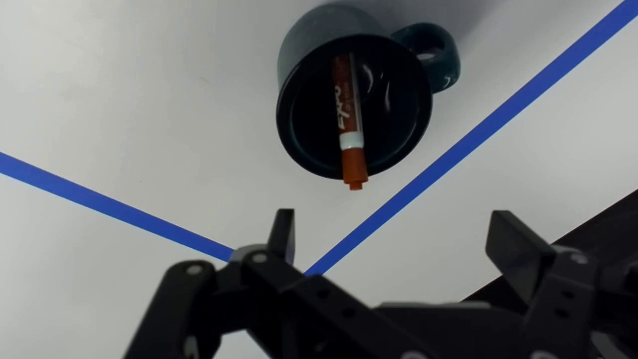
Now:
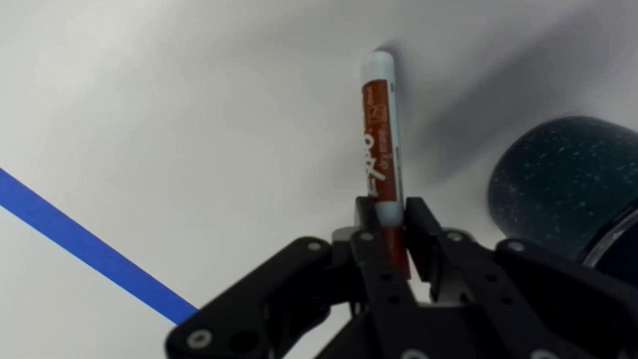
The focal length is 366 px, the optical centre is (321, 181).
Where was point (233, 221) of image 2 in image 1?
[105, 121]
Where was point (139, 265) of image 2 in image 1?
[50, 169]
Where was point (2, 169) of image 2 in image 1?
out of view
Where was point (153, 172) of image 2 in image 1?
[22, 92]
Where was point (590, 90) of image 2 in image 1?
out of view
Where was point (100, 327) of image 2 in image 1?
[47, 222]
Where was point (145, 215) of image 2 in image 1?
[34, 128]
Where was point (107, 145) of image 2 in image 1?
out of view
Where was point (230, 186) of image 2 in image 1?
[88, 92]
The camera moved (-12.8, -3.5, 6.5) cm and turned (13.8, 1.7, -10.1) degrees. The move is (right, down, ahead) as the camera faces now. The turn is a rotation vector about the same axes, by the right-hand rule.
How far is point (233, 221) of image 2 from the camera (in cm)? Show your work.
Match in image 1: (105, 121)
Lens distortion: small
With the camera's turn undone = (105, 121) rotated by (-13.8, -1.7, 10.1) degrees = (101, 171)
Shift in x = 101 - 233 = -132 px
Pixels from centre = 101 - 321 = -220 px
Depth = (focal length · move right - pixels from centre · move ahead) / shift = (366 · (-12.8) - (-220) · 6.5) / (-132) = (-4684.8 - (-1430)) / (-132) = -3254.8 / (-132) = 24.7 cm
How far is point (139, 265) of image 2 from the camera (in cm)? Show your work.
Match in image 1: (50, 169)
Lens distortion: small
With the camera's turn undone = (50, 169) rotated by (-13.8, -1.7, 10.1) degrees = (30, 208)
Shift in x = 30 - 139 = -109 px
Pixels from centre = 30 - 321 = -291 px
Depth = (focal length · move right - pixels from centre · move ahead) / shift = (366 · (-12.8) - (-291) · 6.5) / (-109) = (-4684.8 - (-1891.5)) / (-109) = -2793.3 / (-109) = 25.6 cm
